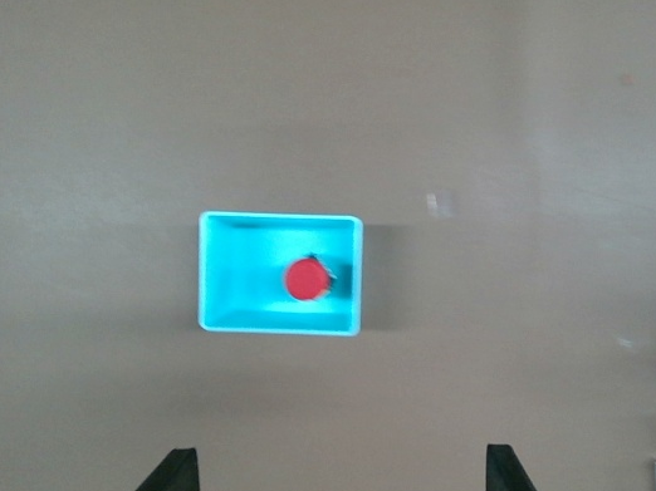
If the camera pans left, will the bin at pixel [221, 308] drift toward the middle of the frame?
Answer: yes
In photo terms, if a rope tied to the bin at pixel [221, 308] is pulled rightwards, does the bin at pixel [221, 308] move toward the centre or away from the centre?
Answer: toward the centre
